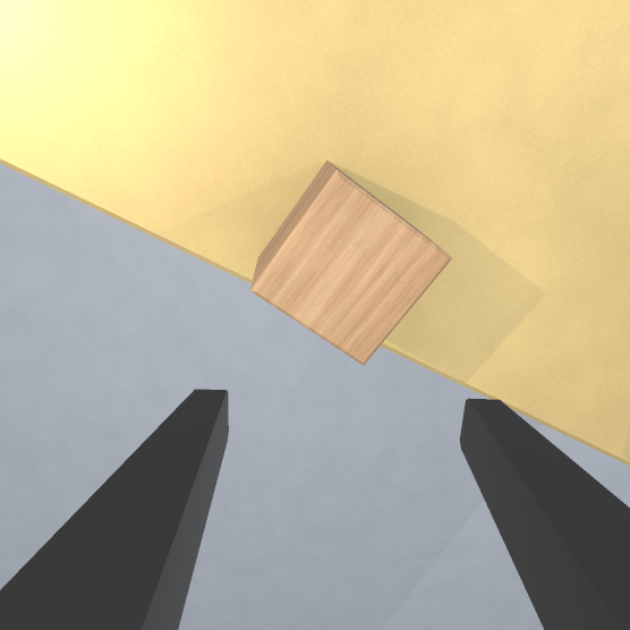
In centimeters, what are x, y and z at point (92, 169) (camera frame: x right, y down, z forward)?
(-6.6, -4.3, 15.1)

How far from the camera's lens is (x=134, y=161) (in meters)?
0.15

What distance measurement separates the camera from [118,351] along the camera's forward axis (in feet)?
2.90

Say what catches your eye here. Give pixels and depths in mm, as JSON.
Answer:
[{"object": "block", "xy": [346, 265], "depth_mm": 127}]

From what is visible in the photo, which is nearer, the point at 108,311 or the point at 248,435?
the point at 108,311

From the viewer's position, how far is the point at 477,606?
3.710 feet

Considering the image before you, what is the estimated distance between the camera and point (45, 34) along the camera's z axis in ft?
0.46

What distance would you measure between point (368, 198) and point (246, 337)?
2.546 ft

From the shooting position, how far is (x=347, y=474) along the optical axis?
0.99 m

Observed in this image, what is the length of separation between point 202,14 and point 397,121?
61mm

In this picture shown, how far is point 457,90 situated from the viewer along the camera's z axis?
14.8cm

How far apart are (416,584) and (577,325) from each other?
3.585 ft

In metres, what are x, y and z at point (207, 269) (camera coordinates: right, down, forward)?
(-0.175, -0.075, 0.839)

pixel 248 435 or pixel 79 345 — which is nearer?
pixel 79 345

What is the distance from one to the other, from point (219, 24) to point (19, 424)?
971 mm

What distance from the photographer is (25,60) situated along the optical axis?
141 millimetres

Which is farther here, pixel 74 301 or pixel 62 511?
pixel 62 511

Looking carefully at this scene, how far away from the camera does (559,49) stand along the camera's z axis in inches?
5.74
